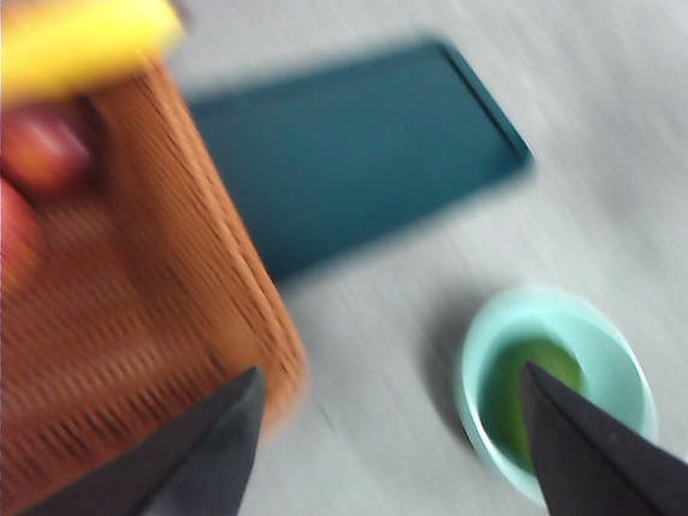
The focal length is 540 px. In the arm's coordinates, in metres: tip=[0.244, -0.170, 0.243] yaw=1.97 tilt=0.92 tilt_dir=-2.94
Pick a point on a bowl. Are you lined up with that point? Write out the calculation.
Bowl: pixel (486, 357)
Going straight down, the gripper lands at: (299, 497)
Gap right in the image ≈ 0.107 m
Gap up in the image ≈ 0.080 m
Image right, in the arm's axes = (cos(yaw), sin(yaw)) = (cos(1.97), sin(1.97)) = (-0.389, 0.921)
Image up, in the arm's axes = (-sin(yaw), cos(yaw)) = (-0.921, -0.389)
Move = gap right × image right + gap up × image up = 0.107 × (-0.389, 0.921) + 0.080 × (-0.921, -0.389) = (-0.115, 0.067) m
Goal = tip + move = (0.244, -0.170) + (-0.115, 0.067) = (0.129, -0.103) m
Length of the move = √((-0.115)² + 0.067²) = 0.133 m
Lined up (within 0.02 m)? 0.133 ≥ 0.02, so no
